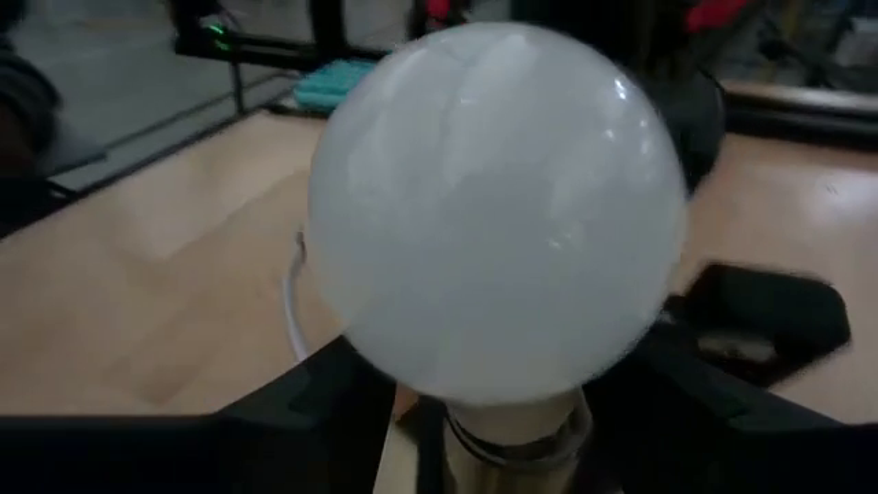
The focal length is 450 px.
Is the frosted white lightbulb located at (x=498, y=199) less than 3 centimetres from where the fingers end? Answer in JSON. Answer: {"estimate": false}
